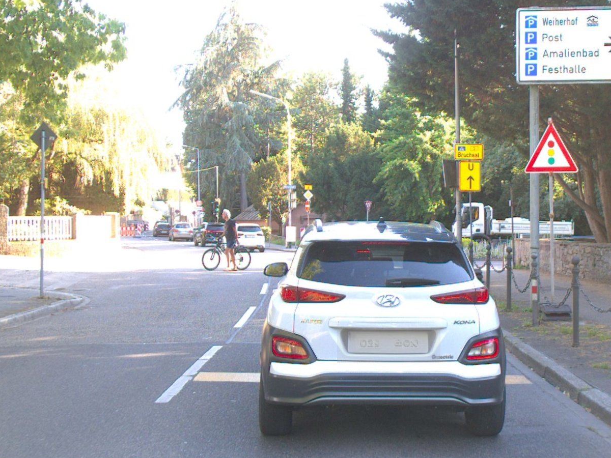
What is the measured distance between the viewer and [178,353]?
32.1 ft

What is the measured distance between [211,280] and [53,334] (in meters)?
9.97

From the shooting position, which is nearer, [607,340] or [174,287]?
[607,340]

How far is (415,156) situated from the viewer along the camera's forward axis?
189ft

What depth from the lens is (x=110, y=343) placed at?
10.9 metres

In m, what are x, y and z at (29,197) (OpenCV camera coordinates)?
(-11.46, -1.24, 34.97)

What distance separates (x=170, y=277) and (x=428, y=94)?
9.18 metres

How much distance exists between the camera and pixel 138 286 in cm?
2054

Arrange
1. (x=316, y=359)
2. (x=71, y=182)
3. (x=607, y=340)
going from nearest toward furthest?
1. (x=316, y=359)
2. (x=607, y=340)
3. (x=71, y=182)

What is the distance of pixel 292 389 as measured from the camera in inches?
215

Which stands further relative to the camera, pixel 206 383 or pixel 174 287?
pixel 174 287

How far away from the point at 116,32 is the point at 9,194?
68.8 feet

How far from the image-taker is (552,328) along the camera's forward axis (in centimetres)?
1129

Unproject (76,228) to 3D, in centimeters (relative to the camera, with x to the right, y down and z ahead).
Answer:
(-864, -1, 3178)

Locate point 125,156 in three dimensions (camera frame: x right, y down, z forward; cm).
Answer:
(-685, -262, 3188)

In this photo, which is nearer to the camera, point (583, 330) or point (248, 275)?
point (583, 330)

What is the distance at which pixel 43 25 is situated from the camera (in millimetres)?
18893

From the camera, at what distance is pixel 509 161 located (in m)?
52.9

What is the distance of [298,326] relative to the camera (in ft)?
18.0

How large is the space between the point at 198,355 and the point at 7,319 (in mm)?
5116

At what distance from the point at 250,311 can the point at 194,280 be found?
770 centimetres

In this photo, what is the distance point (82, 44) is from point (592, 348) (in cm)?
1358

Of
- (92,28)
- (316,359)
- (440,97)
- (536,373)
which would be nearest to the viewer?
(316,359)
